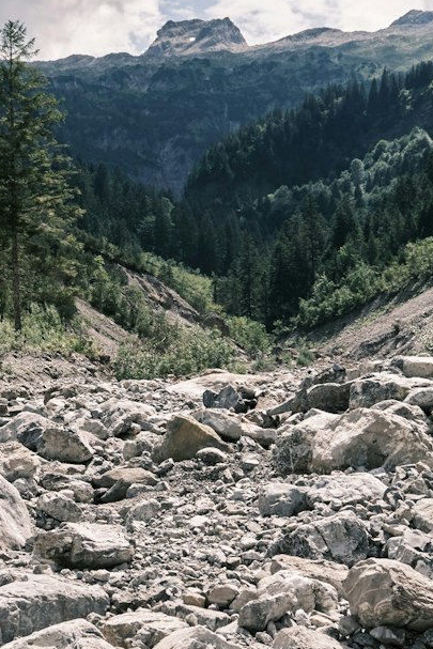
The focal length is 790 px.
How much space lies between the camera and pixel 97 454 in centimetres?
1225

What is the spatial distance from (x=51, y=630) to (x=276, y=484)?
421 cm

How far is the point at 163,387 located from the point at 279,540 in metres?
11.5

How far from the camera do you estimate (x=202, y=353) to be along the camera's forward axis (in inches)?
1229

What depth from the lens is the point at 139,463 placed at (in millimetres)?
11730

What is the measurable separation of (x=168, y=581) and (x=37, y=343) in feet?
68.4

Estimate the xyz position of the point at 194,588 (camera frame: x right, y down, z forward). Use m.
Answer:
(-0.19, 2.34, 6.99)

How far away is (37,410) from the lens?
15793 mm

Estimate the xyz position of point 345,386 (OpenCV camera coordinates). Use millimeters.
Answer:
(2327, 1123, 14054)

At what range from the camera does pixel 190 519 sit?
9071mm

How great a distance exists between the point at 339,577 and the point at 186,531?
7.71 ft

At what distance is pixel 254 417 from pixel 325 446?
390 centimetres

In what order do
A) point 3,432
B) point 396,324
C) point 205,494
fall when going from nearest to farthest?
point 205,494
point 3,432
point 396,324

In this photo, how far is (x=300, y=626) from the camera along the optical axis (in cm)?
564

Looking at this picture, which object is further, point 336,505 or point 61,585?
point 336,505

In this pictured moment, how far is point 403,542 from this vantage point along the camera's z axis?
6.85 meters

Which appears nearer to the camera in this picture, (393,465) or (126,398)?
(393,465)

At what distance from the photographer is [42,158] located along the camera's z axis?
110 ft

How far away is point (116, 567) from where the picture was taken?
25.8 ft

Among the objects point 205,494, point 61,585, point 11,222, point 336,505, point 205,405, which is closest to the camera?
point 61,585

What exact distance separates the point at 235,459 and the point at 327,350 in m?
57.2

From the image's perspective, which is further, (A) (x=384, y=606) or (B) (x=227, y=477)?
(B) (x=227, y=477)

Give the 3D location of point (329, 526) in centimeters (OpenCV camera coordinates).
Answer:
(110, 195, 758)
